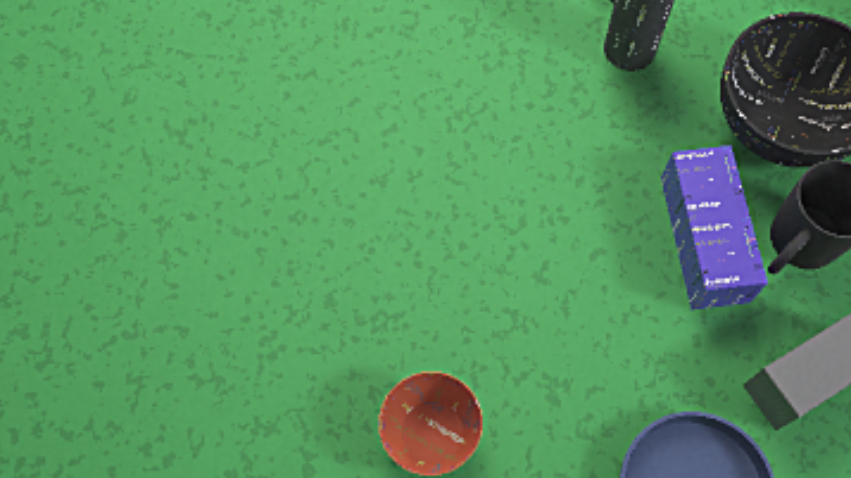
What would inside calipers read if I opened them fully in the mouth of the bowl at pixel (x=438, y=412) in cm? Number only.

8.3

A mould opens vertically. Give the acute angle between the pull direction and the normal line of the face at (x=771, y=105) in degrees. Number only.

0

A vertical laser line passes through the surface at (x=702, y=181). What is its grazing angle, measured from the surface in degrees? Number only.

90

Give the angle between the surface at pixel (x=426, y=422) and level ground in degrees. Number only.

0

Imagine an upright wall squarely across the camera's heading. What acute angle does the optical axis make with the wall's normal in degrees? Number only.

67

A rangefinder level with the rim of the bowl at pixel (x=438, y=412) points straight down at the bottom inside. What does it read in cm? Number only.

4.1

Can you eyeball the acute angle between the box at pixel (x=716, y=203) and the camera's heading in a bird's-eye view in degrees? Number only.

2

